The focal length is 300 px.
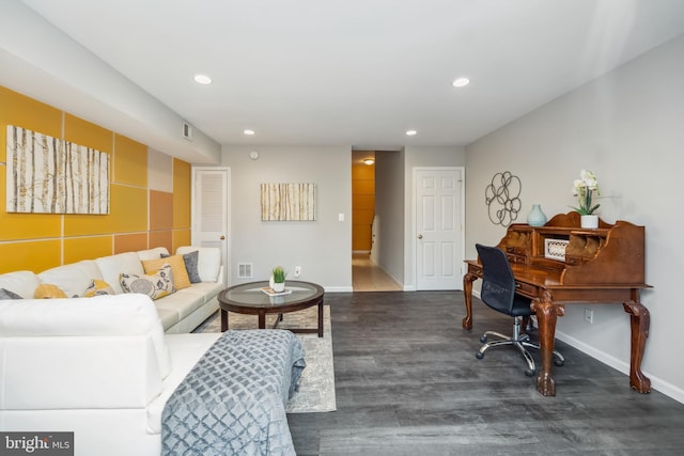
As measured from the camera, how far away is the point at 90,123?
2834mm

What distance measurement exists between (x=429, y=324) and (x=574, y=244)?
1.68 meters

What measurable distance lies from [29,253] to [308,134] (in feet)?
10.4

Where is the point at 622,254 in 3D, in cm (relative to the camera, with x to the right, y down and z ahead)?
(207, 20, 219)

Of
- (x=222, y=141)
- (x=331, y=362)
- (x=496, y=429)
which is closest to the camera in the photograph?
(x=496, y=429)

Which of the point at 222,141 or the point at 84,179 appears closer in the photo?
the point at 84,179

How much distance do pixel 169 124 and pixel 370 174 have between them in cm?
731

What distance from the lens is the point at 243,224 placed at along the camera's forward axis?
16.2ft

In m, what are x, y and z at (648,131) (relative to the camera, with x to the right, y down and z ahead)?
(2.30, -0.72, 2.23)

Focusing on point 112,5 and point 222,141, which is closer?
point 112,5

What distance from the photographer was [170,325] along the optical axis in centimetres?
260

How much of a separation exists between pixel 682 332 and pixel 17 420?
3775 millimetres

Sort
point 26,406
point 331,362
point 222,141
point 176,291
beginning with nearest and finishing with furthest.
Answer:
1. point 26,406
2. point 331,362
3. point 176,291
4. point 222,141

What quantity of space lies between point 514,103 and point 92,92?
3.88 metres

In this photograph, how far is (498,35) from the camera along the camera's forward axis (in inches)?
79.7

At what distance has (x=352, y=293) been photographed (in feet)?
16.2

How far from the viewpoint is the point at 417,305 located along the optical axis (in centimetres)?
421

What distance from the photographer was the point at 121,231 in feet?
10.8

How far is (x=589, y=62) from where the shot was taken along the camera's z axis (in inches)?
93.4

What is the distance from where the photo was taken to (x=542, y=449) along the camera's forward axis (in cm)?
160

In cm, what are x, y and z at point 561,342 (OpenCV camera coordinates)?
(224, 116, 301)

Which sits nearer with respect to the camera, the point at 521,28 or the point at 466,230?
the point at 521,28

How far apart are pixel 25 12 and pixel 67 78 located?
38 cm
